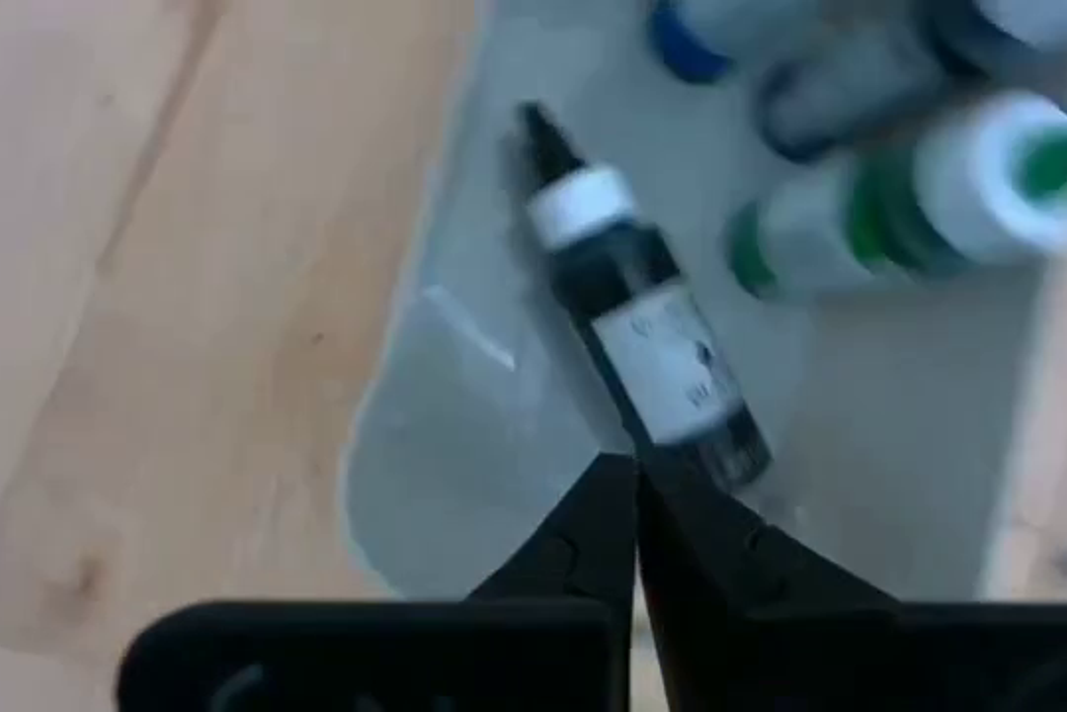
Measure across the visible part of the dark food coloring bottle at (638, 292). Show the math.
Physical size ≈ 3.0 cm
Edges: (576, 326), (678, 272)
Apparent size = √((678 - 576)² + (326 - 272)²) = 115 px
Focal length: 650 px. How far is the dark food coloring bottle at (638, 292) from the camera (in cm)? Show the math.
Depth = focal length · physical size / apparent size = 650 · 3.0 / 115 = 17.0 cm
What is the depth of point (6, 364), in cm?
16.1
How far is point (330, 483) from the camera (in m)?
0.18
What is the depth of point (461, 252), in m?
0.19
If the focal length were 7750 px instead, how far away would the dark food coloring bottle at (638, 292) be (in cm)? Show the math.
Depth = focal length · physical size / apparent size = 7750 · 3.0 / 115 = 202.2 cm
